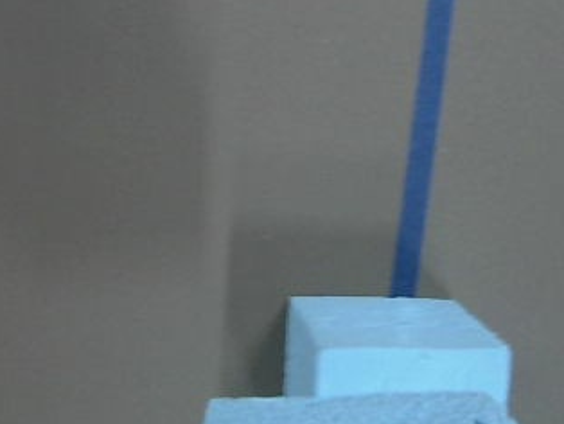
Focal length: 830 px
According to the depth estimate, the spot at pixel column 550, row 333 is 32.4 cm from the camera.
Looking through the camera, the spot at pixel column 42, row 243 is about 29.4 cm away.
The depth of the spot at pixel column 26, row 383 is 30.1 cm.
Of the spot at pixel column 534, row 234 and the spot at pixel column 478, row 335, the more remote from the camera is the spot at pixel column 534, row 234.
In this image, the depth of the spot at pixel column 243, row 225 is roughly 30.2 cm.
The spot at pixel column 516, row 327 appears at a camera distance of 32.1 cm.
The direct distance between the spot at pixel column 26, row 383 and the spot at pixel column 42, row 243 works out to 5.0 cm.
